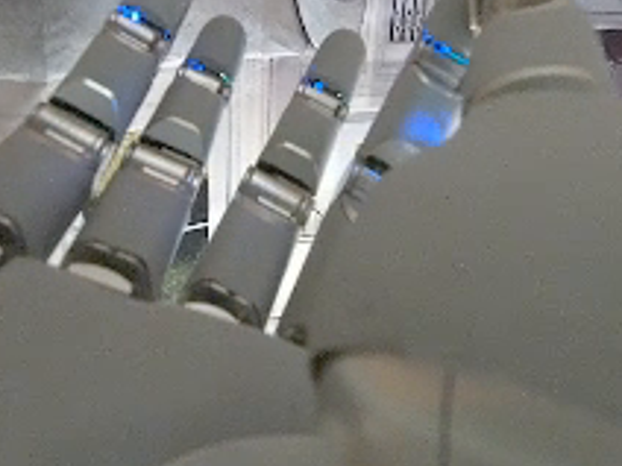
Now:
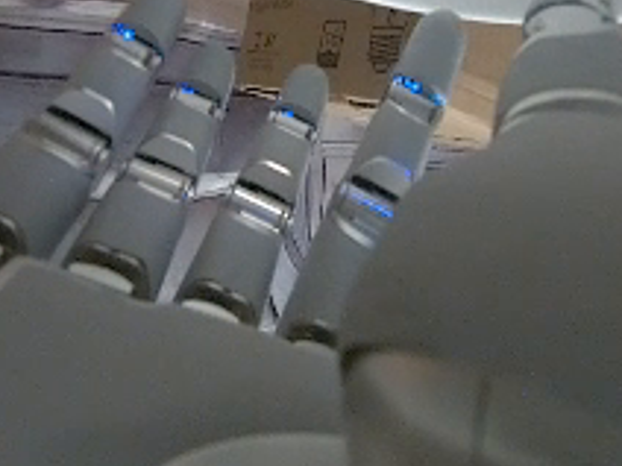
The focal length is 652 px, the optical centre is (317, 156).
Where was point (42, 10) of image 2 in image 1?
out of view
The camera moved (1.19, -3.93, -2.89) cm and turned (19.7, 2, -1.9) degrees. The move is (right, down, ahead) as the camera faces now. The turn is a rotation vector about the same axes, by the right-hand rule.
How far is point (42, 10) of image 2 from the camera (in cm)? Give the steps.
Match in image 1: out of view, so can't triangulate
Depth: about 70.7 cm
